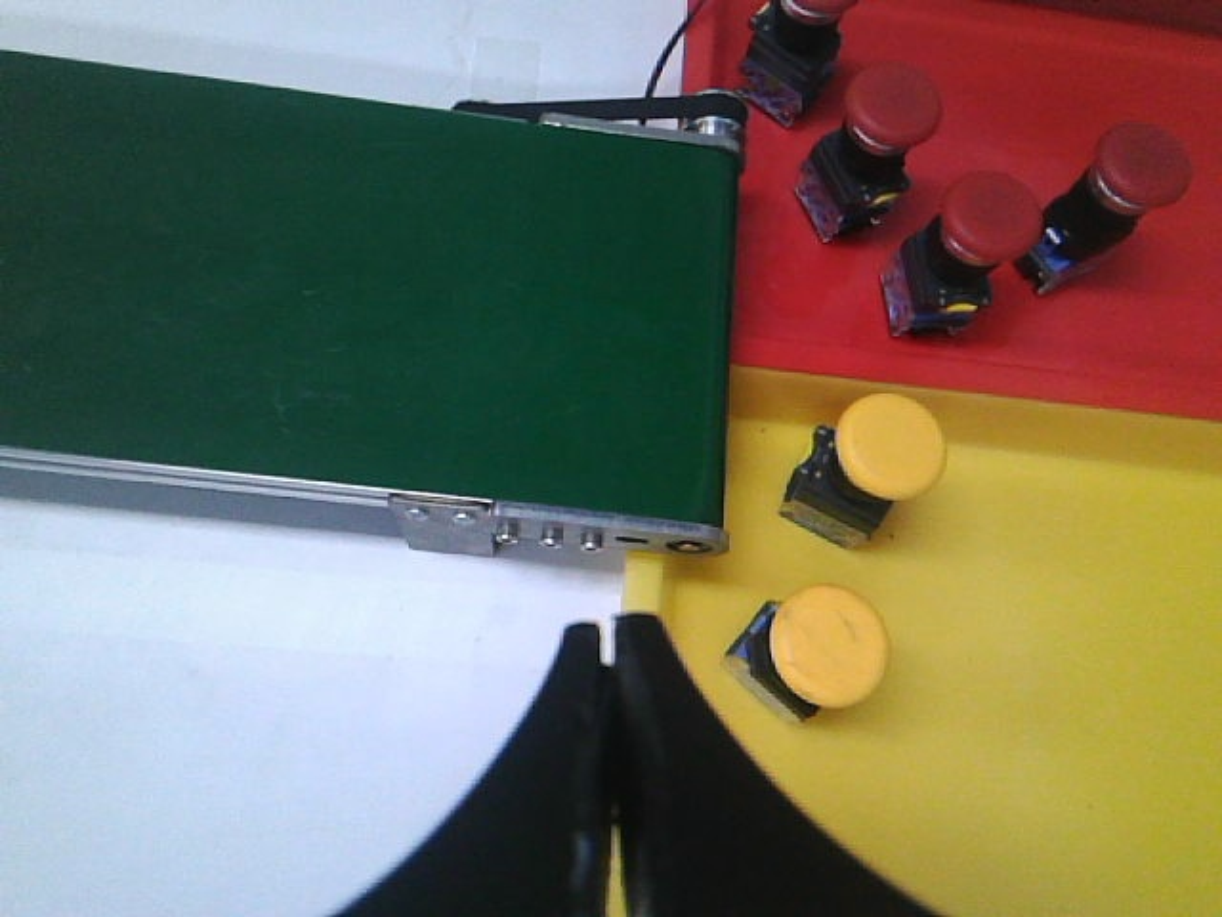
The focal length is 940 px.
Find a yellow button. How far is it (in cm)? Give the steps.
Position in the image: (888, 440)
Edge pixels: (837, 447), (944, 447)
Span in pixels = 944 - 837 = 107 px
Actual span ~ 3.6 cm
Distance = focal length * actual span / span in pixels = 940 * 3.6 / 107 = 31.6 cm
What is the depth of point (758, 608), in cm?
37.5
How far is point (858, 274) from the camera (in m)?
0.426
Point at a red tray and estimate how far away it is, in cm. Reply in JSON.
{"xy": [1033, 81], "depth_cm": 47.5}
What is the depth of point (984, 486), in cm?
39.8
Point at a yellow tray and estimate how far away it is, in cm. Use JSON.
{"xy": [1028, 768], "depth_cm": 36.0}
